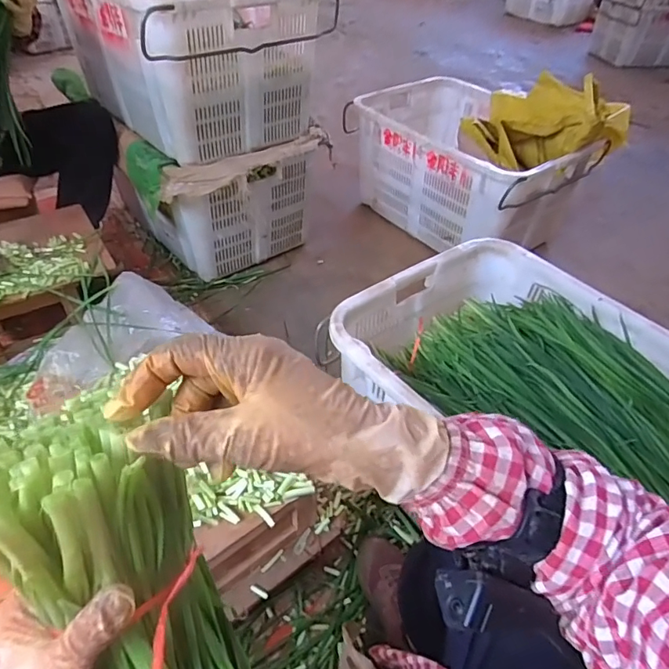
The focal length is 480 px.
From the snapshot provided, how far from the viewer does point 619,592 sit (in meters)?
0.249

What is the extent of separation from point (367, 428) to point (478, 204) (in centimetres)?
122.2

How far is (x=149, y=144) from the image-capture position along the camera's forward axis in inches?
47.81

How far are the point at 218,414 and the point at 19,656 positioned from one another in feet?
0.548

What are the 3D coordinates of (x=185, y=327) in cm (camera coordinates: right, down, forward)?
(-30.8, -1.5, 100.1)

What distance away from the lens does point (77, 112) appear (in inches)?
47.89

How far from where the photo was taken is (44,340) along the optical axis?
3.284 ft

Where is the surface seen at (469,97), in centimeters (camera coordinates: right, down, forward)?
(45.9, -80.5, 164.5)

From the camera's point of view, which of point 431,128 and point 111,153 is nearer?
point 111,153

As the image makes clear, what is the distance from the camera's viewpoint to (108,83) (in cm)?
124.8

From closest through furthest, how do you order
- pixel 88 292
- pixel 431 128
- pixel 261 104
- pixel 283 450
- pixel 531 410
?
pixel 283 450 → pixel 531 410 → pixel 88 292 → pixel 261 104 → pixel 431 128

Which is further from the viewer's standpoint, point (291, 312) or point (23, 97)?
point (23, 97)

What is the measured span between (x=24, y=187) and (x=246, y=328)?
0.676 m

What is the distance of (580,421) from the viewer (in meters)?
0.762

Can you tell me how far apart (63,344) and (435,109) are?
1442 millimetres

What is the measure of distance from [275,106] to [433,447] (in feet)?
3.809

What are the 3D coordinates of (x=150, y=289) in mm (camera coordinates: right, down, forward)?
(-392, -96, 1034)

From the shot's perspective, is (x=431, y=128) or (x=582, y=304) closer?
(x=582, y=304)

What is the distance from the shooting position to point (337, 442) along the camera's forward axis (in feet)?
0.763

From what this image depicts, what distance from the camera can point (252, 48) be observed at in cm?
106.6

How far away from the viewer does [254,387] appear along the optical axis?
0.776 ft

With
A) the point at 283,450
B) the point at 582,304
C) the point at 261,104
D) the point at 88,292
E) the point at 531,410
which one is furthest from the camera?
the point at 261,104

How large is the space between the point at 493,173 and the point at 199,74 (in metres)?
0.735
